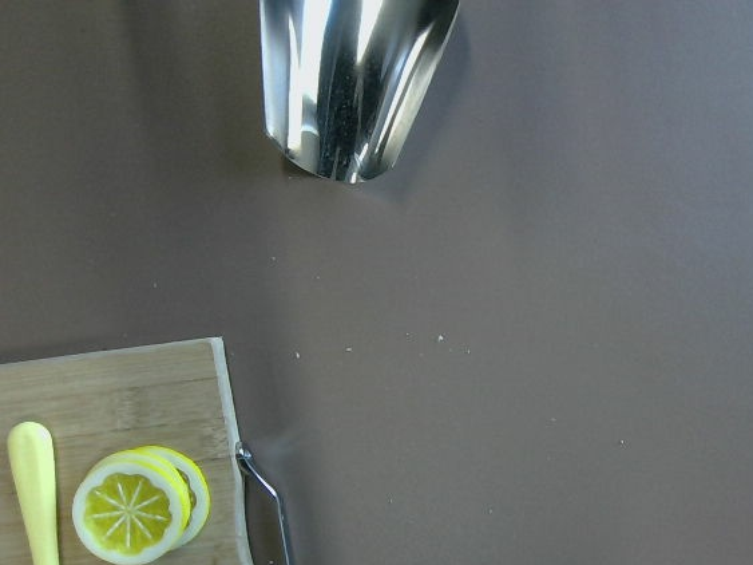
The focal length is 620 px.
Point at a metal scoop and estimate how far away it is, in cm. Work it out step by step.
Position in the image: (349, 66)
Edges: (264, 91), (424, 91)
Size in the image = 424 − 264 = 160 px
Real size ≈ 8.1 cm
Depth = focal length × real size / size in the image = 620 × 8.1 / 160 = 31.4 cm
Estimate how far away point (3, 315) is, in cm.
34.2
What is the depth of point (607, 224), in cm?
35.1
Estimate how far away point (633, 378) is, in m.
0.360
